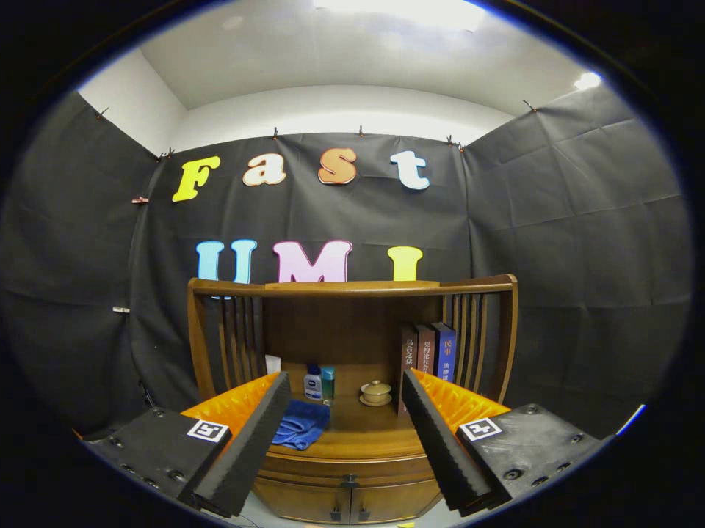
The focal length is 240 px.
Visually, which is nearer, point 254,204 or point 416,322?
point 416,322

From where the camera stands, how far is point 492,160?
42.93 inches

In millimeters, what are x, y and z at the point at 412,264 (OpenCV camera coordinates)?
(279, 0, 1097)

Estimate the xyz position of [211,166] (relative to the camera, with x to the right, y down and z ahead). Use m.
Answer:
(-0.820, -0.667, 1.122)

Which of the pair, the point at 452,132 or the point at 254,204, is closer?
the point at 254,204

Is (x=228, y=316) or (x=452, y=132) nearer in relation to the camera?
(x=228, y=316)

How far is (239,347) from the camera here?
0.50m

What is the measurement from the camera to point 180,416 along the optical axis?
59 mm

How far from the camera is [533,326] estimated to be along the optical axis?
749mm

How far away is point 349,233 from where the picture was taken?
3.621 feet

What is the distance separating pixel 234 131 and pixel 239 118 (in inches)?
7.36

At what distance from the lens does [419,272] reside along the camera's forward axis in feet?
3.58

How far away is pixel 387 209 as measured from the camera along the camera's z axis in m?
1.15

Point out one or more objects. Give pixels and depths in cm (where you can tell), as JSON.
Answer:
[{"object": "blue cloth", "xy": [301, 425], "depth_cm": 37.2}, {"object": "small lidded bowl", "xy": [376, 392], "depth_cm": 55.1}, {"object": "wooden cabinet", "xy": [349, 468]}, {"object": "white bottle", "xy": [313, 383], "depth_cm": 59.4}]

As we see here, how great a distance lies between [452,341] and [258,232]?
96.6cm

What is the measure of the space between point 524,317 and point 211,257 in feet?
4.76

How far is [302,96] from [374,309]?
1862 mm

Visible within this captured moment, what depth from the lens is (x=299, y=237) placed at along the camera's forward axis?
108.2 cm
